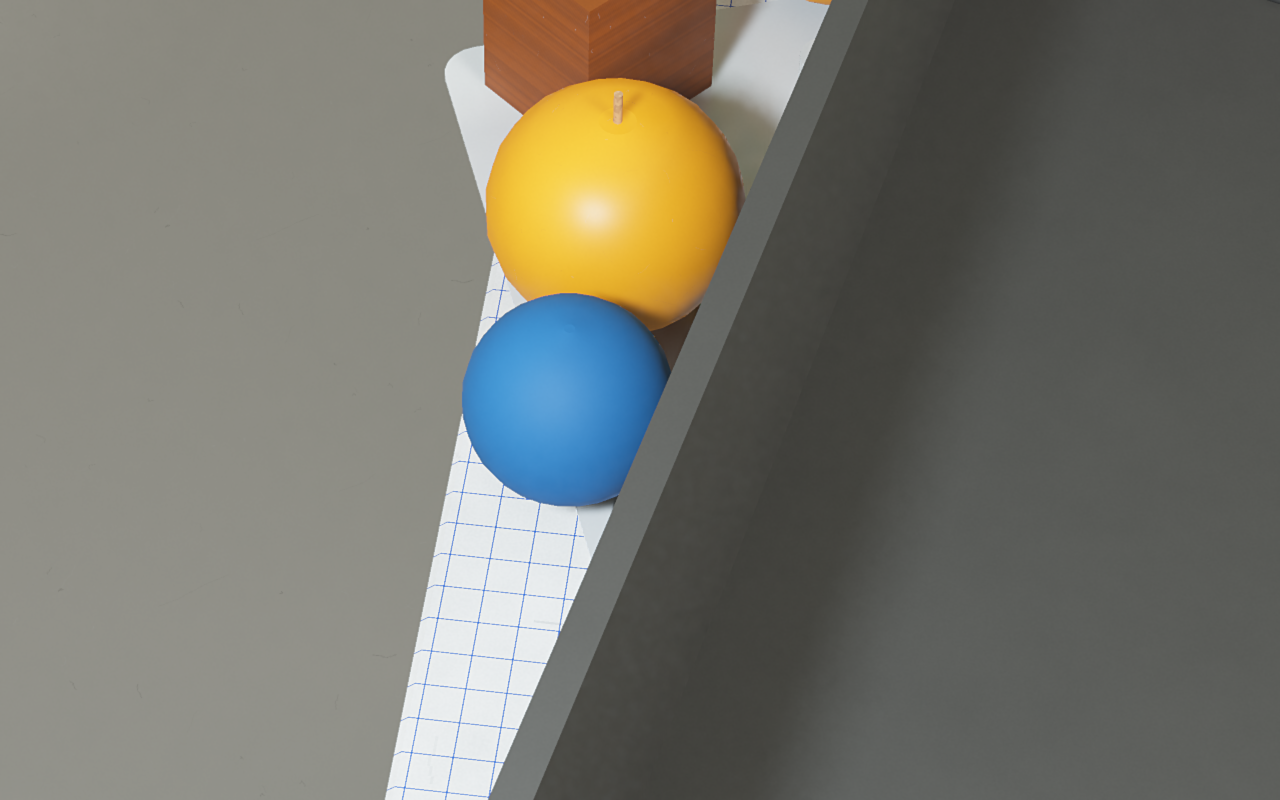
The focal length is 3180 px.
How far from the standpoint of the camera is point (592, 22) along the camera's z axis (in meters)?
0.907

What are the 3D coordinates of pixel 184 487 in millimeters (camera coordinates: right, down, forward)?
(-273, 52, 1907)

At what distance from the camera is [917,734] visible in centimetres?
81.7

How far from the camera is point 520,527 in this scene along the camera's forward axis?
86.2 centimetres

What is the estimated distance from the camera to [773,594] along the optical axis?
845 millimetres

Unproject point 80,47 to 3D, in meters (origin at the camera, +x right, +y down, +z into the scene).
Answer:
(-0.379, -0.239, 2.151)

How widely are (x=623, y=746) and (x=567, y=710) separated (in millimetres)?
80

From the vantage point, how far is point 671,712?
814mm

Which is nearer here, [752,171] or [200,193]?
[752,171]

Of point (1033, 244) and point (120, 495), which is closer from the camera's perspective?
point (1033, 244)

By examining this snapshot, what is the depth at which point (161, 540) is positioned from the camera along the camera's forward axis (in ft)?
6.170

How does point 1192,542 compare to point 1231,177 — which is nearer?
point 1192,542

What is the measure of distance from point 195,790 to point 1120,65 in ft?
3.074

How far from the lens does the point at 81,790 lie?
1.766 m

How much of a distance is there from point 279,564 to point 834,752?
109.0 cm

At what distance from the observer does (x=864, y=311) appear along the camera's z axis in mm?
912

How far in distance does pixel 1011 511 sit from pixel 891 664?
0.063 m

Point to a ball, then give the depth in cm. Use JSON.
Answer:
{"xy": [563, 397], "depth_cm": 82.4}
